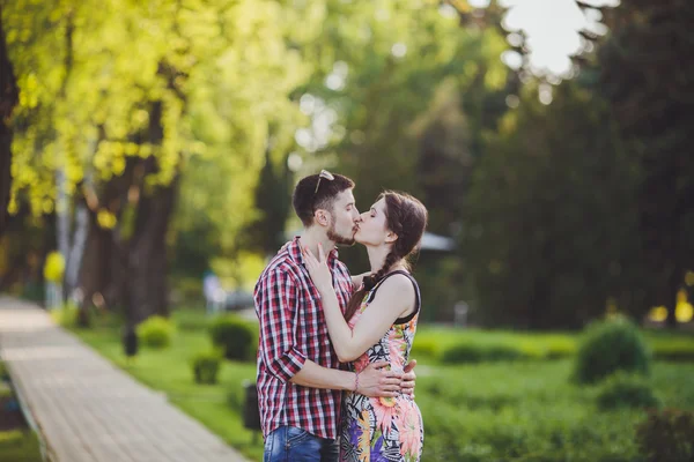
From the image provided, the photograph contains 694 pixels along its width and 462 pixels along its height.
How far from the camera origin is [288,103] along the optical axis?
72.1ft

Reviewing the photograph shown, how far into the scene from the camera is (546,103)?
2900 centimetres

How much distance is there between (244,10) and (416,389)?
6553mm

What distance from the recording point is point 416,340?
22781 millimetres

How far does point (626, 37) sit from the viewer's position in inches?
351

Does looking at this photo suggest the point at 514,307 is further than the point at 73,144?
Yes

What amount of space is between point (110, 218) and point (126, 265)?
1307mm

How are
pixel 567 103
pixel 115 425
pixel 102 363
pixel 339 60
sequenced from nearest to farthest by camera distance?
pixel 115 425 → pixel 102 363 → pixel 567 103 → pixel 339 60

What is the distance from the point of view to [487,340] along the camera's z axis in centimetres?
2183

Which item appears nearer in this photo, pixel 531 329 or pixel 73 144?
pixel 73 144

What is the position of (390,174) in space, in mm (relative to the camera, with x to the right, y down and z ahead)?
(1344, -1738, 28562)

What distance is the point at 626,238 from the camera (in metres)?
26.8

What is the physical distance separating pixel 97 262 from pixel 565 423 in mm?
22658

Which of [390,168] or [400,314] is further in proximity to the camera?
[390,168]

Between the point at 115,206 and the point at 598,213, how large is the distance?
47.0ft

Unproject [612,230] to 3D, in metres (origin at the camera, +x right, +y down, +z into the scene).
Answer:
(7.66, -0.02, 26.61)

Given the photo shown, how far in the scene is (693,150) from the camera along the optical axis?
41.0ft

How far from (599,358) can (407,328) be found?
41.8ft

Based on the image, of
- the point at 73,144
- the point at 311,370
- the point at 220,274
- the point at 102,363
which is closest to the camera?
the point at 311,370

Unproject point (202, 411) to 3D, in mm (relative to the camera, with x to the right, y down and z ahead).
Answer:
(-1873, 2355, 11992)

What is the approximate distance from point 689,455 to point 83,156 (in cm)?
1390

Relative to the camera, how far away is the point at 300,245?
13.1 ft

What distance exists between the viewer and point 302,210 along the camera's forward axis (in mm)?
3957
